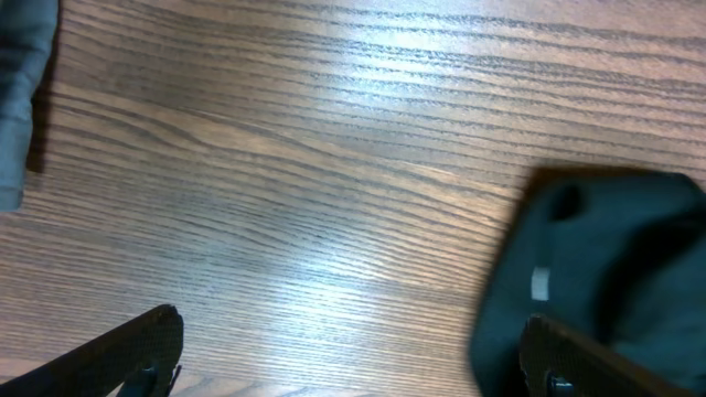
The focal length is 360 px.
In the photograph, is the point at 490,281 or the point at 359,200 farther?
the point at 490,281

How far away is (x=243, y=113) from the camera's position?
0.554ft

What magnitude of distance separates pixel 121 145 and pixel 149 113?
2.1 cm

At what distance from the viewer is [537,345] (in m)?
0.088

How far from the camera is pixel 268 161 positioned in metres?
0.179

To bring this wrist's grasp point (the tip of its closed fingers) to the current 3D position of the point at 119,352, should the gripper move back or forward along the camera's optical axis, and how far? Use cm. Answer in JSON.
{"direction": "back", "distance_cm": 2.4}

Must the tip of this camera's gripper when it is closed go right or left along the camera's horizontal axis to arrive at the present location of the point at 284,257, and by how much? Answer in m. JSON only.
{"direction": "left", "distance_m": 0.039}

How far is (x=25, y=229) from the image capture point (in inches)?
6.94

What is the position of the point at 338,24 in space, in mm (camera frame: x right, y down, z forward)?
(-8, -78, 160)

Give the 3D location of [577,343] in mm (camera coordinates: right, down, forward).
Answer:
(46, 30, 74)

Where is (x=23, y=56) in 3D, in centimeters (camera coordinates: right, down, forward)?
(-12.9, -5.6, 13.8)

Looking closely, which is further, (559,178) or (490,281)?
(490,281)

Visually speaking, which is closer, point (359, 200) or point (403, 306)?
point (359, 200)

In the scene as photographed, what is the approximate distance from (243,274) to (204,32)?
0.123m

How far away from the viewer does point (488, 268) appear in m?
0.220

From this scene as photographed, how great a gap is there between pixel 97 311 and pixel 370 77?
195mm

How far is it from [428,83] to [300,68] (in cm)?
6.2

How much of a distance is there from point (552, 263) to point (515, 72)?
0.122 metres

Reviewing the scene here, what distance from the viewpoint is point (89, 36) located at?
0.491 feet

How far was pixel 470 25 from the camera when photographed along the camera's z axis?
16.7cm

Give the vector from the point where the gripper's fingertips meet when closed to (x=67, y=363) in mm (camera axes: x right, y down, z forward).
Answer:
(-49, -5, -33)

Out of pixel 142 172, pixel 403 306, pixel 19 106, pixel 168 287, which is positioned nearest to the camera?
pixel 19 106

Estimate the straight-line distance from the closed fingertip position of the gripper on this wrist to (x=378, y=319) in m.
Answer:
0.137

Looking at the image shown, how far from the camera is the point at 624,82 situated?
0.613 ft

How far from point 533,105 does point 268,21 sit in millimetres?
137

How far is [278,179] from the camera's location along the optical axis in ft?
0.600

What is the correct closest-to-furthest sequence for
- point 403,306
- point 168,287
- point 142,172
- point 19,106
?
point 19,106, point 142,172, point 168,287, point 403,306
